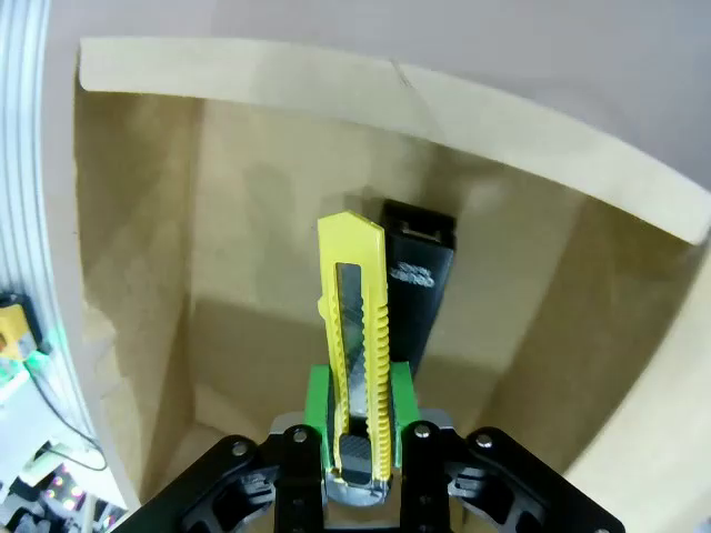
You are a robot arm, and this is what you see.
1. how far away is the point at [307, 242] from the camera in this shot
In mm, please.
Approx. 190 millimetres
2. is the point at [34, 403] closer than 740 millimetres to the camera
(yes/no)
Yes
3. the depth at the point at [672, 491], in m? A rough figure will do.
Approx. 0.14 metres
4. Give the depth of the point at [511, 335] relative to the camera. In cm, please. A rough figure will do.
Approx. 20 centimetres
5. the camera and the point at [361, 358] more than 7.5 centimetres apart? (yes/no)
Yes
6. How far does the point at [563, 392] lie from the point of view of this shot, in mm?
Approx. 149 millimetres
